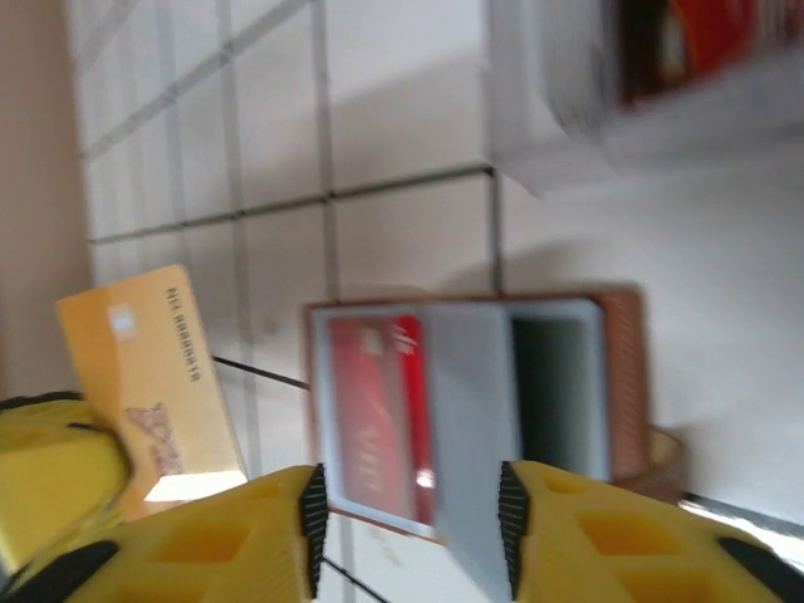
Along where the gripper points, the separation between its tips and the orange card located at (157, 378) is 4.4cm.
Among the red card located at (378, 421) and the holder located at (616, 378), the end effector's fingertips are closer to the holder.
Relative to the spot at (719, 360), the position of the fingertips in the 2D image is lower.
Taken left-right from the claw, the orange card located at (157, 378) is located 6.9cm left.
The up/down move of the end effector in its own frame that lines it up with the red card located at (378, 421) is 6.5cm down.
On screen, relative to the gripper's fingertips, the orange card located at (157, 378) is higher.
